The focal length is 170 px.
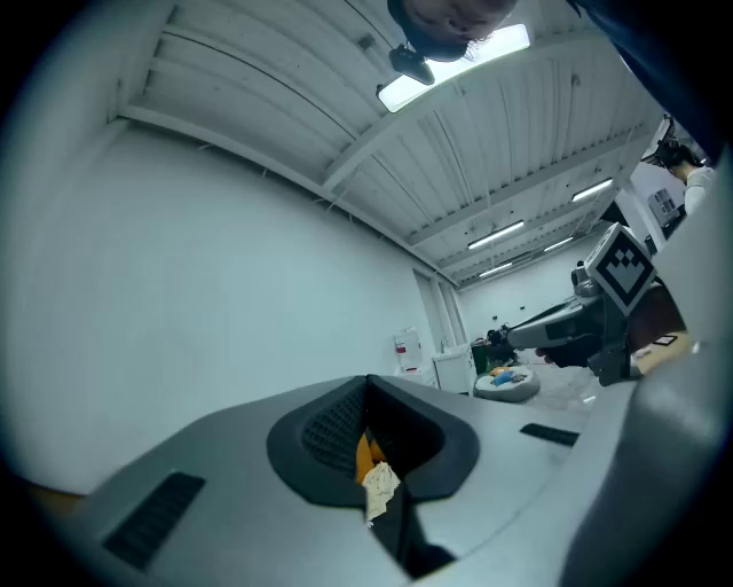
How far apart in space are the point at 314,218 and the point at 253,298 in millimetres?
1096

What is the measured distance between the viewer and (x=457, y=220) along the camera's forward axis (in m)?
2.79

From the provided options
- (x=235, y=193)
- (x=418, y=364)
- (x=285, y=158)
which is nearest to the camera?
(x=235, y=193)

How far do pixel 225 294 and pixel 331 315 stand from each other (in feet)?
2.72

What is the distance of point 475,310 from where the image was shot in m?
4.99

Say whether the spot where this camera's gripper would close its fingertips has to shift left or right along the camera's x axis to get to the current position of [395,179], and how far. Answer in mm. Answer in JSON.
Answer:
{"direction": "right", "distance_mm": 361}

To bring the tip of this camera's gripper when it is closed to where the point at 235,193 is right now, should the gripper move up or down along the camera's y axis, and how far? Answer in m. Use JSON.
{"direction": "up", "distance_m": 0.823}

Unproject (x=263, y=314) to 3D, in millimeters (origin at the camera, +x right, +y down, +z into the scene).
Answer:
(-665, 154, 1017)

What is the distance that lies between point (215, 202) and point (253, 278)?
2.112 feet

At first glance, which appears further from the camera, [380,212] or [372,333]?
[380,212]

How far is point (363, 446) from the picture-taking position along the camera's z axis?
0.93m

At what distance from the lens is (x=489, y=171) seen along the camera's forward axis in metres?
1.96

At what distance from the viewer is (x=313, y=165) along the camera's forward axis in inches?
61.26

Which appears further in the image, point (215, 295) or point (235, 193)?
point (235, 193)

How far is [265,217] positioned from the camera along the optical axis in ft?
4.05

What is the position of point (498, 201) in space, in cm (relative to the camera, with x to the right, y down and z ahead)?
(226.0, -154.1, 234.4)

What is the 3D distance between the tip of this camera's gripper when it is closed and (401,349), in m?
1.95

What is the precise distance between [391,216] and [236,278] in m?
2.39

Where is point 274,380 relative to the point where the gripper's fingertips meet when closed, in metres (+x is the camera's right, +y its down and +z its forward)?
(-0.573, 0.492, 0.805)

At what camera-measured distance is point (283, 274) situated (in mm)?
1226

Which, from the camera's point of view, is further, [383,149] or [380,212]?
[380,212]

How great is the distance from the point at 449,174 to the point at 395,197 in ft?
2.74

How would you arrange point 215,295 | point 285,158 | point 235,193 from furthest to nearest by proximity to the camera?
point 285,158, point 235,193, point 215,295

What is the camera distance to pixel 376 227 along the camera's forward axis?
244.8 cm

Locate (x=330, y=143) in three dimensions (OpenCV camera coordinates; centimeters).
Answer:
(-35.6, -143.9, 137.1)

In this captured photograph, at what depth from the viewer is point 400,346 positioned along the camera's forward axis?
192.6 centimetres

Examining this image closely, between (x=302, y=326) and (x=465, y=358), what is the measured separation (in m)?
2.65
